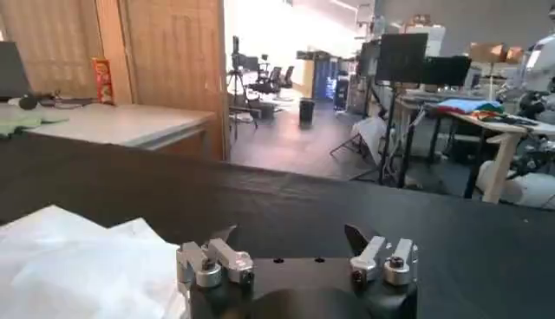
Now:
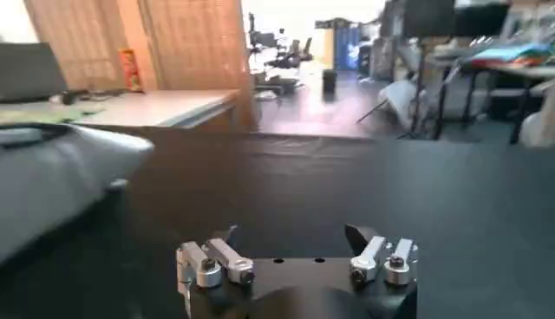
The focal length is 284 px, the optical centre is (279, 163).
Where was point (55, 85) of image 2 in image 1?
[16, 89]
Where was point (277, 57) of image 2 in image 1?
[258, 81]
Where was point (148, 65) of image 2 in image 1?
[123, 76]
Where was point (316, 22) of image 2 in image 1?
[299, 53]
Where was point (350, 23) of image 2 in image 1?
[331, 57]
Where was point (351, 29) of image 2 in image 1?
[331, 63]
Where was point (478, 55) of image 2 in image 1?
[442, 104]
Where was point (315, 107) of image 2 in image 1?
[291, 133]
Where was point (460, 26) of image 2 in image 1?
[428, 75]
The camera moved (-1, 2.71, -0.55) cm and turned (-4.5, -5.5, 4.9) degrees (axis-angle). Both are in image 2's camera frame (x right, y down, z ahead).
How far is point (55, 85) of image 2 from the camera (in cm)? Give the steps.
Match in image 1: (16, 89)
Lens distortion: small
With the camera's turn undone = (16, 89) rotated by (4.5, 5.5, -4.9) degrees = (52, 92)
Shift in y = 92 − 85 = 7 px, too small to triangulate
Depth ≈ 136.2 cm
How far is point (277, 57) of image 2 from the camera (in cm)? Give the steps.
Match in image 1: (258, 81)
Lens distortion: small
With the camera's turn undone = (258, 81) rotated by (4.5, 5.5, -4.9) degrees = (277, 58)
Shift in y = 58 − 57 = 1 px, too small to triangulate
Depth ≈ 593.4 cm
